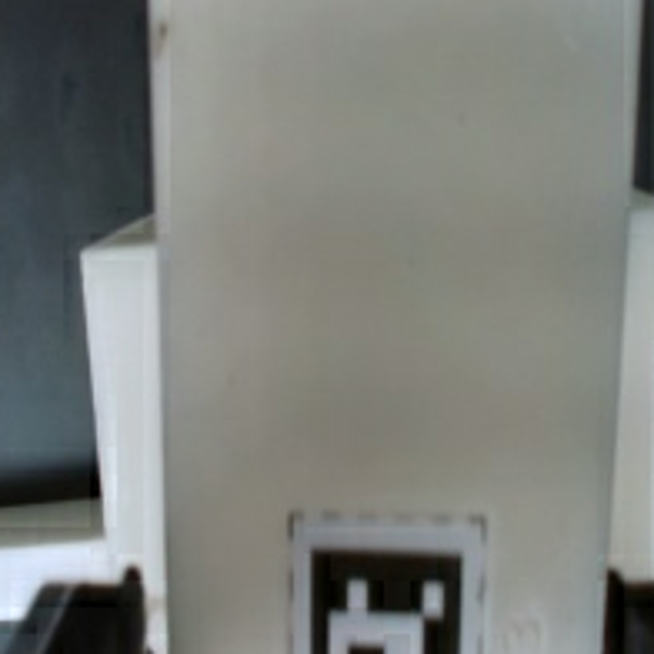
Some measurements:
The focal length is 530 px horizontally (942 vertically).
the point at column 25, row 178 camera distance	10.0 in
the point at column 25, row 55 camera distance	9.7 in
the point at column 121, row 105 camera range	9.6 in
